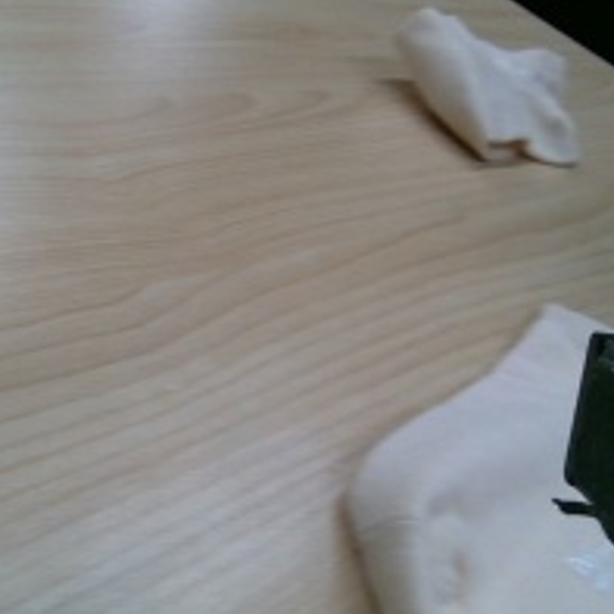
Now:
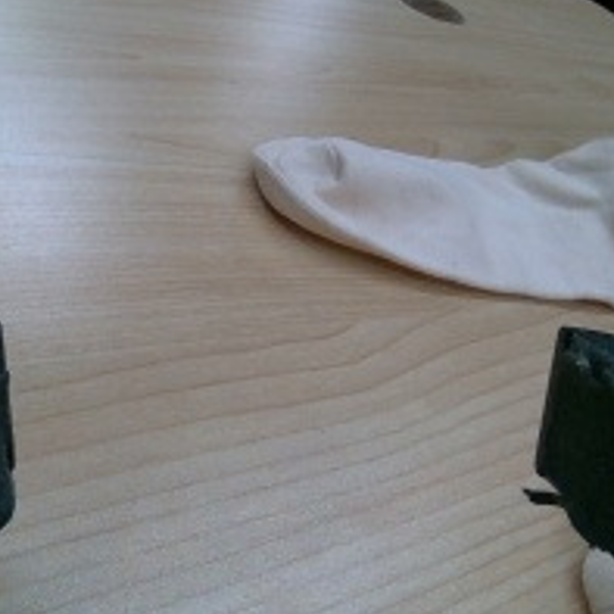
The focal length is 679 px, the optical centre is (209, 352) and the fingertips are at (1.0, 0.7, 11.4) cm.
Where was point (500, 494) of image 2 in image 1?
[280, 438]
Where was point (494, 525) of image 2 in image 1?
[268, 468]
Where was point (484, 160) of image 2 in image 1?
[297, 111]
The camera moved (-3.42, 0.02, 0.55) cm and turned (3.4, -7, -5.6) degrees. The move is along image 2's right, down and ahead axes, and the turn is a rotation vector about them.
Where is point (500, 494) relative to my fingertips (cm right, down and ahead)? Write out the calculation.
In image 1: (280, 438)
Lens distortion: small
With the camera's turn undone = (280, 438) rotated by (-3.4, 7, 5.6) degrees = (355, 492)
Shift in x = 355 − 500 = -145 px
Pixels from centre = 355 − 209 = 146 px
Depth = (focal length × move right − pixels from centre × move ahead) / shift = (679 × (-3.42) − 146 × 0.55) / (-145) = (-2322.18 − 80.3) / (-145) = -2402.48 / (-145) = 16.6 cm
Right of the camera = (x − centre x) × depth / focal length = (500 − 209) × 16.6 / 679 = 7.1 cm
Down from the camera = (y − centre y) × depth / focal length = (494 − 352) × 16.6 / 679 = 3.5 cm
From the fingertips = (right, down, depth) − fingertips = (7.1, 3.5, 16.6) − (1.0, 0.7, 11.4) = (6.1, 2.8, 5.2) cm
Between the fingers? no
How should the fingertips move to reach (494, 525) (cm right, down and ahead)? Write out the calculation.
In image 1: (268, 468)
Lens distortion: small
With the camera's turn undone = (268, 468) rotated by (-3.4, 7, 5.6) degrees = (340, 522)
Shift in x = 340 − 494 = -154 px
Pixels from centre = 340 − 209 = 131 px
Depth = (focal length × move right − pixels from centre × move ahead) / shift = (679 × (-3.42) − 131 × 0.55) / (-154) = (-2322.18 − 72.05) / (-154) = -2394.23 / (-154) = 15.5 cm
Right of the camera = (x − centre x) × depth / focal length = (494 − 209) × 15.5 / 679 = 6.5 cm
Down from the camera = (y − centre y) × depth / focal length = (525 − 352) × 15.5 / 679 = 3.9 cm
From the fingertips = (right, down, depth) − fingertips = (6.5, 3.9, 15.5) − (1.0, 0.7, 11.4) = (5.5, 3.2, 4.1) cm
Between the fingers? no
